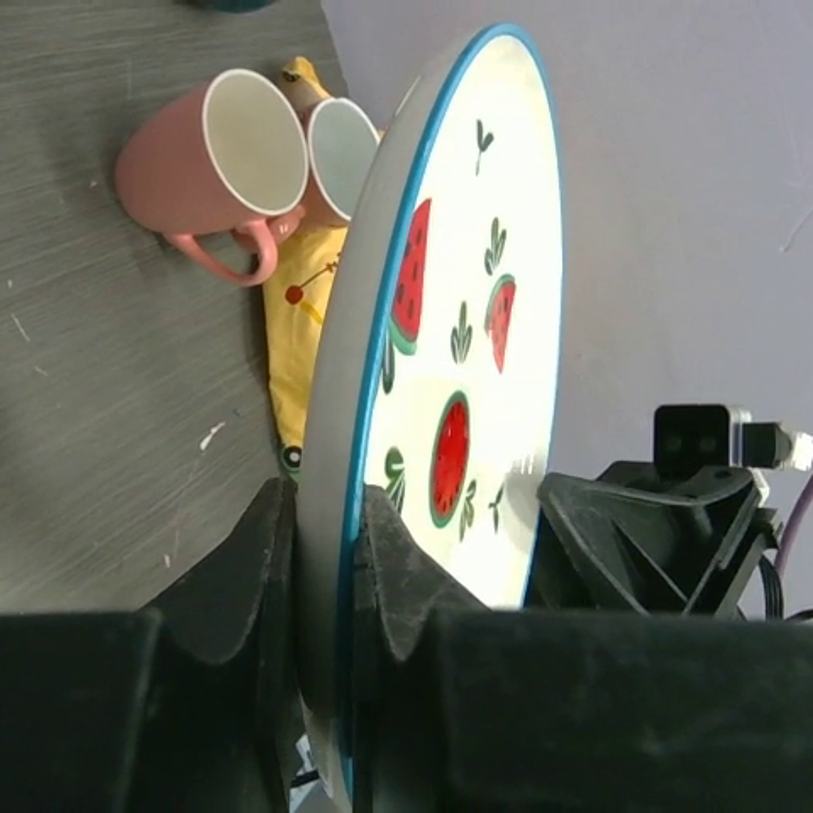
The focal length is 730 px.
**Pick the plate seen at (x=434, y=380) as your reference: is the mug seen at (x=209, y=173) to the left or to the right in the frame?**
Left

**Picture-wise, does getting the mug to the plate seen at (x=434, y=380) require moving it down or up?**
Down

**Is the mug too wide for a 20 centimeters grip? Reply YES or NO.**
NO

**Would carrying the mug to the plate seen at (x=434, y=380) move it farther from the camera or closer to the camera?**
Closer

